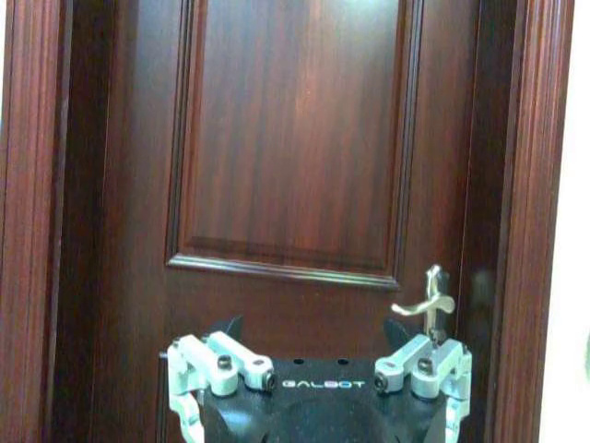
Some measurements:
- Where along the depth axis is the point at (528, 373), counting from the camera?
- 0.454 m
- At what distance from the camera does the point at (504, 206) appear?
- 0.475 m
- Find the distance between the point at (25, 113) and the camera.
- 0.413 m
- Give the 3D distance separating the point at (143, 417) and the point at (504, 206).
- 0.681 m
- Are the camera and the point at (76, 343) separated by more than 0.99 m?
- no
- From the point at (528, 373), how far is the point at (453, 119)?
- 0.347 m
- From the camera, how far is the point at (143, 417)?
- 0.535 m
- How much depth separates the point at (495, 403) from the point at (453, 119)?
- 0.099 m
